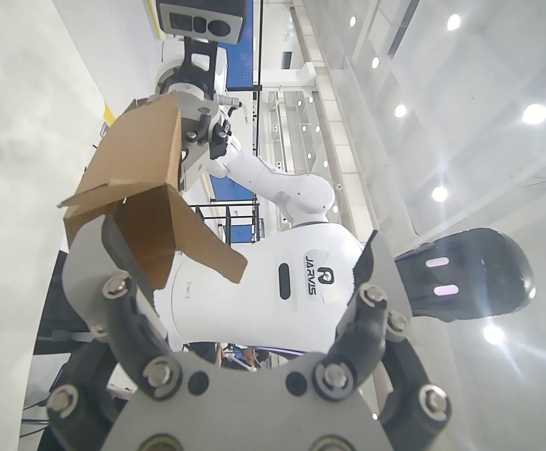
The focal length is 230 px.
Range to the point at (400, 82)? roughly 4.12 metres
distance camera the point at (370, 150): roughly 4.90 metres
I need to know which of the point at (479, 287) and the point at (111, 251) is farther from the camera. the point at (479, 287)
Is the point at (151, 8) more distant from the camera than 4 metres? no
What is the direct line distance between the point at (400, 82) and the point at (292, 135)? roughly 2.61 metres
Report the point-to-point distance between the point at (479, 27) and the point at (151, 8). roughly 4.07 metres
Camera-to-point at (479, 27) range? roughly 2.87 metres
